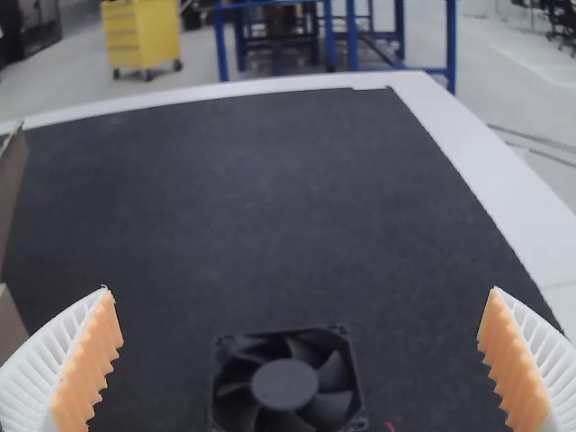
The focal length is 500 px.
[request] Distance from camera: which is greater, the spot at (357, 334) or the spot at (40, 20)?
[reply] The spot at (40, 20)
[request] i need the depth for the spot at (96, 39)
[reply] 5.96m
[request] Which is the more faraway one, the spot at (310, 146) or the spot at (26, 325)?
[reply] The spot at (310, 146)
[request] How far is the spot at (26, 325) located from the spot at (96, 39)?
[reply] 6.69m
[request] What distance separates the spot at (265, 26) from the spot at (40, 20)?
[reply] 4.00m
